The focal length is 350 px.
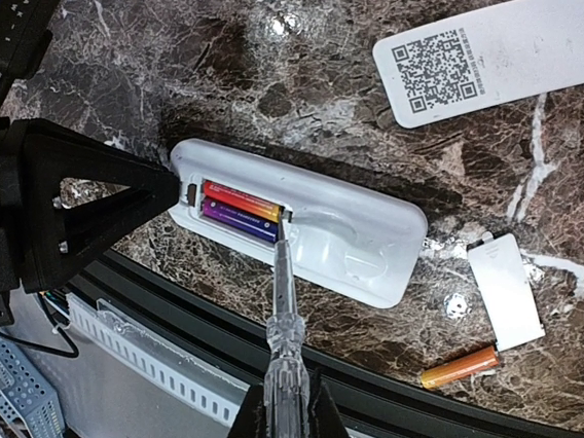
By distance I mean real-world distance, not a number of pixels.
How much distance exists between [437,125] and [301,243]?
77 millimetres

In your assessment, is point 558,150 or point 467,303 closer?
point 558,150

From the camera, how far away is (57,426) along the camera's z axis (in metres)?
0.468

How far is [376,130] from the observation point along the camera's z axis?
0.147 metres

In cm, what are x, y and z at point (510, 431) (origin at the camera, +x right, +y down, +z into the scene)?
(13.9, 13.4, 16.5)

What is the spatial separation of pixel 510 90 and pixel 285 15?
0.102 meters

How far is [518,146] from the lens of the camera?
0.408ft

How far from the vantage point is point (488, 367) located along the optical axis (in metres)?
0.159

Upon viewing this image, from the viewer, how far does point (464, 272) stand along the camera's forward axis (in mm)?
151

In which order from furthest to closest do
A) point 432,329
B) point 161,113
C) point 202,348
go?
point 202,348, point 161,113, point 432,329

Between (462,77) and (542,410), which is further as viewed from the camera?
(542,410)

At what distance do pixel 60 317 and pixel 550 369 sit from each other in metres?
0.447

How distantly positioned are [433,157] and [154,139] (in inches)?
6.03

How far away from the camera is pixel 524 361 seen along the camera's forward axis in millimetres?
150

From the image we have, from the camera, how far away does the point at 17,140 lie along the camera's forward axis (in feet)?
0.343

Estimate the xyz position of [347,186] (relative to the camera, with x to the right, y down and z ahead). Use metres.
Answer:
(0.023, -0.013, 0.143)

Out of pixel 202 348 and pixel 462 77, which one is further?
pixel 202 348

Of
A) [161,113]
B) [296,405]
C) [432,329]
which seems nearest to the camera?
[296,405]

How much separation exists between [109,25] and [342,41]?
0.504ft

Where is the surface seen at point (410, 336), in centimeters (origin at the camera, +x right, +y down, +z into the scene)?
(6.3, 6.2, 17.2)

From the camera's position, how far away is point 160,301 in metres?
0.238

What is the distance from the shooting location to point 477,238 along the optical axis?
0.143 m

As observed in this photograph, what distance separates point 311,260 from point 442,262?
62 mm
